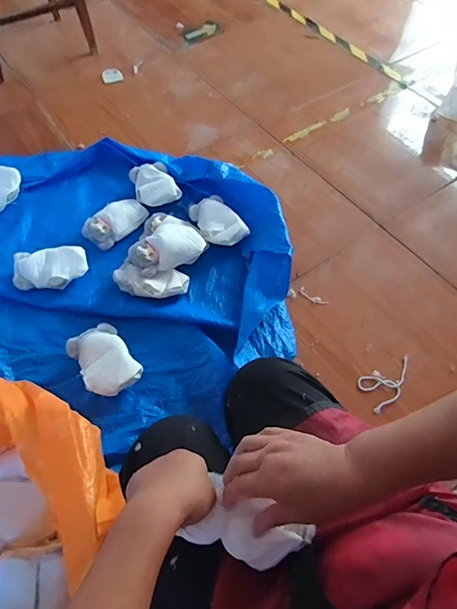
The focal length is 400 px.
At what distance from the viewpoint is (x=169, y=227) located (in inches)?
43.18

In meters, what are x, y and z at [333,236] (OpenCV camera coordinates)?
(0.312, -0.201, 1.205)

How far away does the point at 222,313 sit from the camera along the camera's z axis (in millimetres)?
1037

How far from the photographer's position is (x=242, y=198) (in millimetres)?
1175

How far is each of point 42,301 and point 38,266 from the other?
0.089 meters

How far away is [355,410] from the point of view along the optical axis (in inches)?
35.82

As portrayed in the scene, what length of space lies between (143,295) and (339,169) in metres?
0.776

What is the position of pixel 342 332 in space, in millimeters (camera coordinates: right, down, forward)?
(286, 71, 1009)

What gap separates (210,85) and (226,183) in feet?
2.039

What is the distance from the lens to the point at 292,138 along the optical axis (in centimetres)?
139.3

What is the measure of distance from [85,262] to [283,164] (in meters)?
0.708

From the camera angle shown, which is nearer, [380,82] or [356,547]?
[356,547]

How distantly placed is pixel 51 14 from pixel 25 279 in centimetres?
134.2

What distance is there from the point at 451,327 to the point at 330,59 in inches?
49.15

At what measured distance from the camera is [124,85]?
1528 millimetres

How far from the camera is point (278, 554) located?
0.419 meters

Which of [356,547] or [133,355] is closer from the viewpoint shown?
[356,547]

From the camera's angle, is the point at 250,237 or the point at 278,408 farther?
the point at 250,237

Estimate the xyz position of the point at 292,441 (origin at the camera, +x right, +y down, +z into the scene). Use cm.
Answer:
(6.4, 13.7, 40.0)

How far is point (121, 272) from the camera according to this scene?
1002 millimetres

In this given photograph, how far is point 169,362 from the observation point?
950 mm

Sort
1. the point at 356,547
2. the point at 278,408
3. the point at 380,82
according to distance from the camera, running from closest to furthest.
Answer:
the point at 356,547, the point at 278,408, the point at 380,82

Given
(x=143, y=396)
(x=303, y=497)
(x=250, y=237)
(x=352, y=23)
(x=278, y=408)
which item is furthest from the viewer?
(x=352, y=23)
